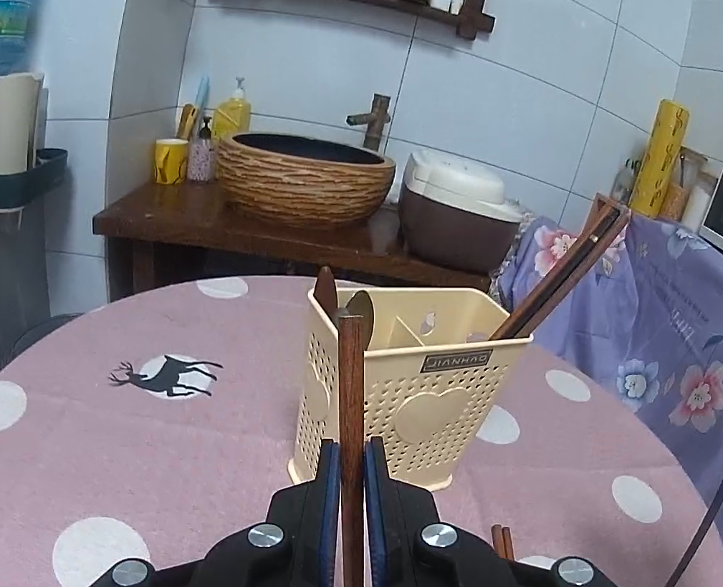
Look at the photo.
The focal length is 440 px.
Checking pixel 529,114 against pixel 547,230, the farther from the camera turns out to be pixel 529,114.
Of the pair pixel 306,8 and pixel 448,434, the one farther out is pixel 306,8.
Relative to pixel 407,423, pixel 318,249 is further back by 51.3 centimetres.
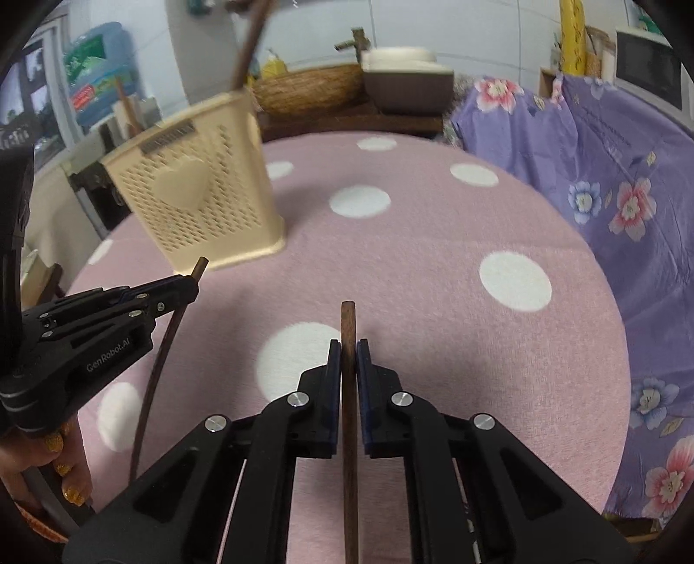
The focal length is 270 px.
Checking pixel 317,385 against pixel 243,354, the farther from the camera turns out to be pixel 243,354.
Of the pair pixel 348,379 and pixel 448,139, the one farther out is pixel 448,139.
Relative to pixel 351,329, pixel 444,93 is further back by 36.0 centimetres.
